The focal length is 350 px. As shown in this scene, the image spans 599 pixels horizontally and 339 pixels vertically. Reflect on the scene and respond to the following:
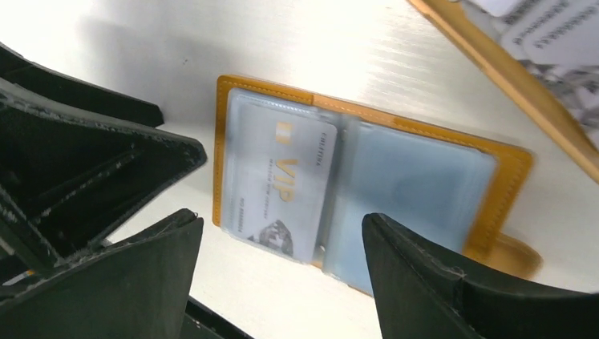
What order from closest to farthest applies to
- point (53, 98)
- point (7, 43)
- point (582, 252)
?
1. point (582, 252)
2. point (53, 98)
3. point (7, 43)

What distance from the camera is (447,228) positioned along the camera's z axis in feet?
0.528

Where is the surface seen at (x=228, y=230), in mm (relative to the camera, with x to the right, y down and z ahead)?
(-46, 39, 221)

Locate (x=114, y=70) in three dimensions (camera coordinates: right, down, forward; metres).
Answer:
(-0.131, -0.070, 0.238)

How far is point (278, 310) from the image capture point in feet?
0.812

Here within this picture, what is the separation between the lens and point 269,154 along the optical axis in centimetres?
18.8

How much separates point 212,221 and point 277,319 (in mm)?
87

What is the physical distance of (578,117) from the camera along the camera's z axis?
5.00 inches

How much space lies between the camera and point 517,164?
0.481ft

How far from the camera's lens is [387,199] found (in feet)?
0.559

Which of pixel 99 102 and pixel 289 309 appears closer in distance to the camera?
pixel 99 102

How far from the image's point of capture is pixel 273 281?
0.240 metres

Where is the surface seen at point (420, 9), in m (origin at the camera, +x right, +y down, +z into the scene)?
(0.037, -0.049, 0.107)

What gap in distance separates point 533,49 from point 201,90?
16.6 centimetres

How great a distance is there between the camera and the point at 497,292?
0.057 metres

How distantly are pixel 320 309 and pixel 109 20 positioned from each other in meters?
0.238

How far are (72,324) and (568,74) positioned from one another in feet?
0.530

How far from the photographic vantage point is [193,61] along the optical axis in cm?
20.5

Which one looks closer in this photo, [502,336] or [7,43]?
[502,336]

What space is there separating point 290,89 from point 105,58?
14.8 centimetres

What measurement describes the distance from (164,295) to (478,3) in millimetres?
139

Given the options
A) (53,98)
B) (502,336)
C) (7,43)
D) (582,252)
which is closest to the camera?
(502,336)

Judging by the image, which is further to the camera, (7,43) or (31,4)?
(7,43)
